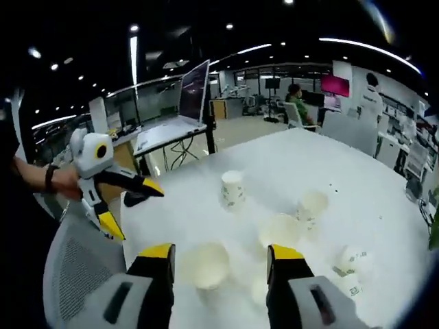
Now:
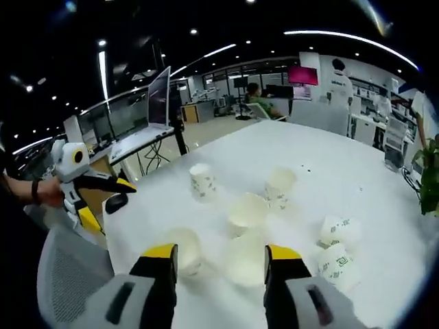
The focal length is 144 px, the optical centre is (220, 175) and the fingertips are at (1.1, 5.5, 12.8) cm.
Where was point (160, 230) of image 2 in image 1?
[184, 236]
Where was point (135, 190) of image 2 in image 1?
[162, 194]
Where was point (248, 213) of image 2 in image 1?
[280, 235]
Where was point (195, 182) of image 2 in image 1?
[225, 190]
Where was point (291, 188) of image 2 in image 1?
[322, 212]
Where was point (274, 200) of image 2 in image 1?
[303, 221]
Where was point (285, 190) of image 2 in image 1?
[316, 213]
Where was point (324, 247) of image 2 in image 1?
[341, 274]
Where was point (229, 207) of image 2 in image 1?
[259, 222]
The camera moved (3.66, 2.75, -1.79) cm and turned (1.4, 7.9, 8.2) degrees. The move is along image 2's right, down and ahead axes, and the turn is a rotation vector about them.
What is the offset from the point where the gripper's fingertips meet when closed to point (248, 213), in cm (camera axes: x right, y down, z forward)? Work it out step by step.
In image 1: (280, 235)
Lens distortion: too large to triangulate
Depth by eye ≈ 21.8 cm
Right of the camera ≈ 4.4 cm
Down from the camera ≈ 6.0 cm
From the fingertips = (right, down, depth) - fingertips = (4.4, 6.0, 21.8) - (1.1, 5.5, 12.8) = (3.3, 0.5, 9.0) cm
Between the fingers? no
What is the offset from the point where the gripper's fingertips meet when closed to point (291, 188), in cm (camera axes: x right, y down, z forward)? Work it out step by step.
In image 1: (322, 212)
Lens distortion: too large to triangulate
Depth by eye ≈ 25.7 cm
Right of the camera ≈ 13.9 cm
Down from the camera ≈ 2.5 cm
From the fingertips = (right, down, depth) - fingertips = (13.9, 2.5, 25.7) - (1.1, 5.5, 12.8) = (12.8, -3.0, 12.9) cm
Between the fingers? no
